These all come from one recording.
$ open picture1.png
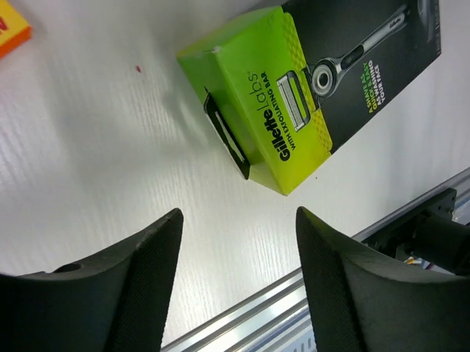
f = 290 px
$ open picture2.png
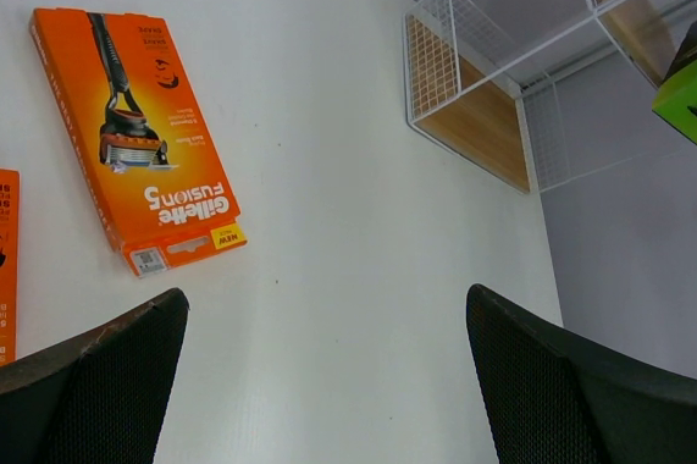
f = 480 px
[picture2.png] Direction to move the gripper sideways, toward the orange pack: left.
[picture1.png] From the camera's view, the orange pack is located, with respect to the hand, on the left.
